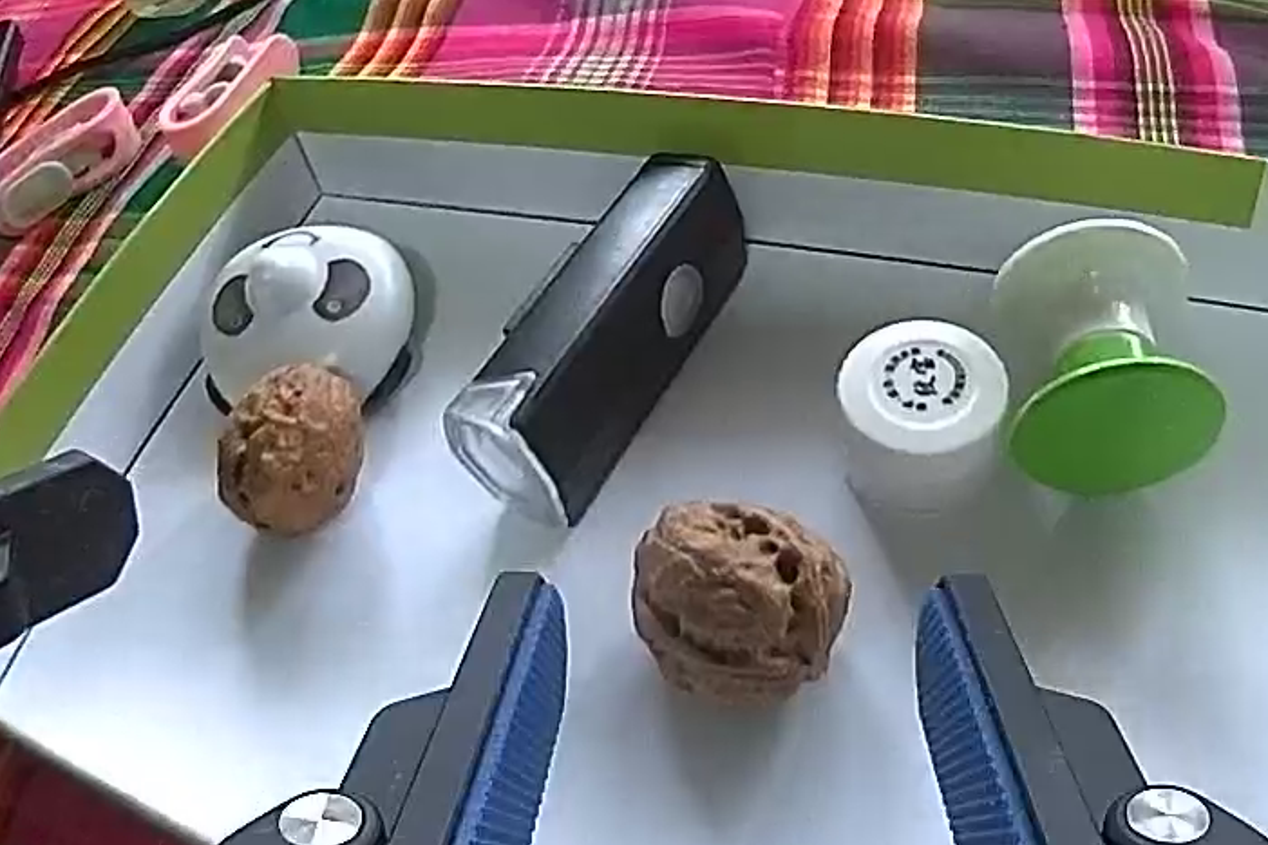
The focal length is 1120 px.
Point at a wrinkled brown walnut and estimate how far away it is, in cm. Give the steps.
Pixel: (742, 596)
Edges: (632, 602), (849, 602)
Apparent size = 849 - 632 = 217 px
Actual size: about 2.9 cm
Depth = focal length * actual size / apparent size = 1120 * 2.9 / 217 = 15.0 cm
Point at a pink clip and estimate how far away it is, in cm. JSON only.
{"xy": [89, 138], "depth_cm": 27.2}
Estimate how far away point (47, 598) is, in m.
0.117
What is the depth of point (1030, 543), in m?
0.169
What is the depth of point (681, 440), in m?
0.191
